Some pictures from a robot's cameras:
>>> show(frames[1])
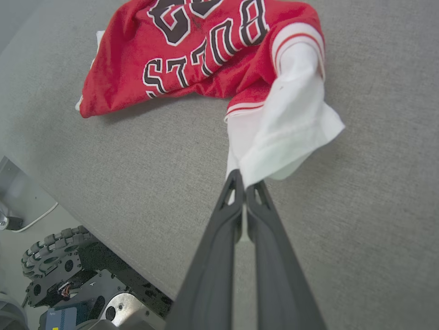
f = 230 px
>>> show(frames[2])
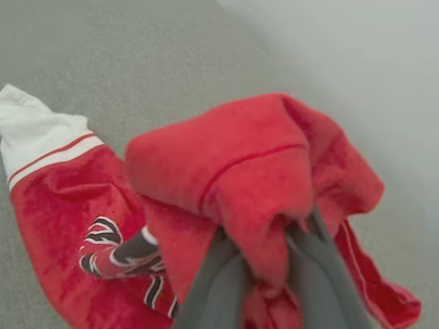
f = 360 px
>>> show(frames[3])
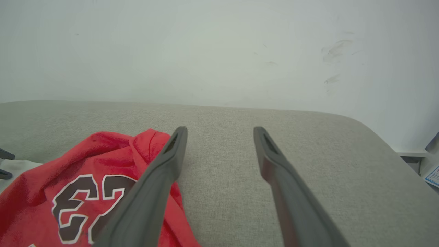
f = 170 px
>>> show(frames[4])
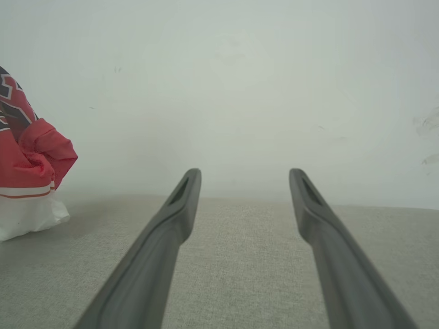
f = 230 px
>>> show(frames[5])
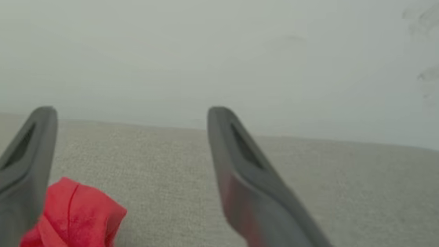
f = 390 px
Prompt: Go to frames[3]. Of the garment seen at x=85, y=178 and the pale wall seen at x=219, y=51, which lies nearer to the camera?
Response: It's the garment.

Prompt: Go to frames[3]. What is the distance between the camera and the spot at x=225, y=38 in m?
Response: Around 0.51 metres.

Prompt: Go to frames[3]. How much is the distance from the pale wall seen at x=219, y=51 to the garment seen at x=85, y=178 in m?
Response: Somewhere around 0.48 metres.

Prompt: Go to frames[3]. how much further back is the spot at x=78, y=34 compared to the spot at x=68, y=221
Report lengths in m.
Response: Just about 0.39 metres.

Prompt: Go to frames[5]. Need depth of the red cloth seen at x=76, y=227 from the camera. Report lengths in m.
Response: The depth is 0.25 metres.

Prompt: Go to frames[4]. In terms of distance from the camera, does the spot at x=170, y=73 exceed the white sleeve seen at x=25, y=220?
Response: yes

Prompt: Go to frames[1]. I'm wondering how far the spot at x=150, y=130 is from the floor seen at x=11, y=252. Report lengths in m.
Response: I'd say 1.28 metres.

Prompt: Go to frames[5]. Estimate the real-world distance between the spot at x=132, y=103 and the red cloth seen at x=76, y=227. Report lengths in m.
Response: Approximately 0.44 metres.

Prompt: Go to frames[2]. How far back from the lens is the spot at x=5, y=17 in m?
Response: 0.46 metres from the camera.

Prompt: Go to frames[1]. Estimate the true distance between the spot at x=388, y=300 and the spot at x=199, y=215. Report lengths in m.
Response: Close to 0.17 metres.

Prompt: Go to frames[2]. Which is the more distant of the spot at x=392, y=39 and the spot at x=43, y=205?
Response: I'd go with the spot at x=392, y=39.

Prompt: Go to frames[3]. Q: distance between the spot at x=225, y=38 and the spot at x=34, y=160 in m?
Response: approx 0.52 metres

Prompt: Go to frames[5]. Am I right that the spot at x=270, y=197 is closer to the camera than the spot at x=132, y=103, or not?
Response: yes

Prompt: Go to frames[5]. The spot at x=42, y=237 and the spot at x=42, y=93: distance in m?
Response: Approximately 0.49 metres.

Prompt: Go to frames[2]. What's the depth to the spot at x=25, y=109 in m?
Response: Depth: 0.34 metres.

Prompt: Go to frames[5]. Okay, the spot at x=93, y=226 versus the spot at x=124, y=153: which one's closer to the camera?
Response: The spot at x=93, y=226 sits closer.

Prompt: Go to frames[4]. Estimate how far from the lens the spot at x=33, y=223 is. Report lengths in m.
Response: Looks like 0.35 metres.

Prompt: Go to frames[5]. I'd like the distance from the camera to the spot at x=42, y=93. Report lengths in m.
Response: 0.66 metres.

